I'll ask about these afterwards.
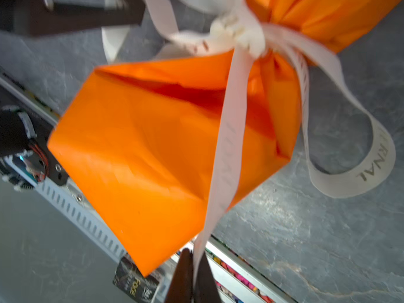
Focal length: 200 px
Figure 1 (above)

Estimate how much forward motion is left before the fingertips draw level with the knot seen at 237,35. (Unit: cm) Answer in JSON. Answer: {"answer_cm": 6.4}
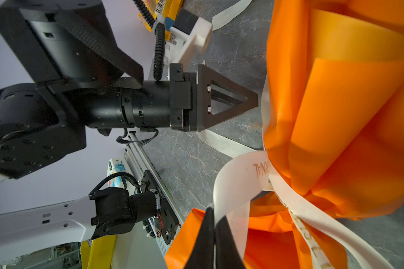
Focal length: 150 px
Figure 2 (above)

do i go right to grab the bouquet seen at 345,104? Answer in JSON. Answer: {"answer": true}
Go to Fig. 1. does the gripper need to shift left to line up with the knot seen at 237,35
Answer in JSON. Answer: {"answer": false}
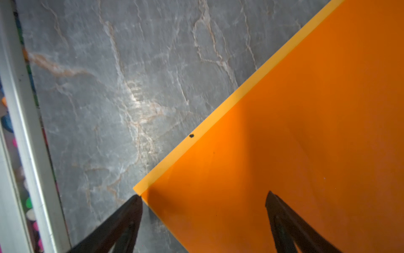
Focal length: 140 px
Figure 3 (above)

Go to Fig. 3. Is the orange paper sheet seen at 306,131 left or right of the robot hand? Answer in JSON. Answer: {"answer": "right"}
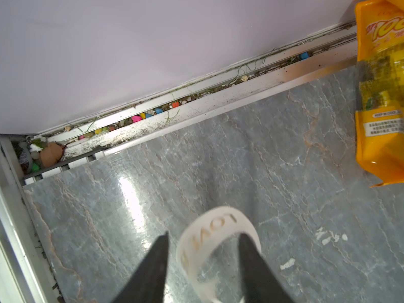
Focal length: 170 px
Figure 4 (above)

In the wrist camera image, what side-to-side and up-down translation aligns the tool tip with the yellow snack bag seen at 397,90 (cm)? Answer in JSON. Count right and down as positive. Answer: {"right_cm": 16.4, "down_cm": -6.5}
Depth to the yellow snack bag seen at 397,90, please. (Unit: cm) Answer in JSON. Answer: {"answer_cm": 13.9}
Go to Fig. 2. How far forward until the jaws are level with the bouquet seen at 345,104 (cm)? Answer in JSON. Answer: {"answer_cm": 1.2}
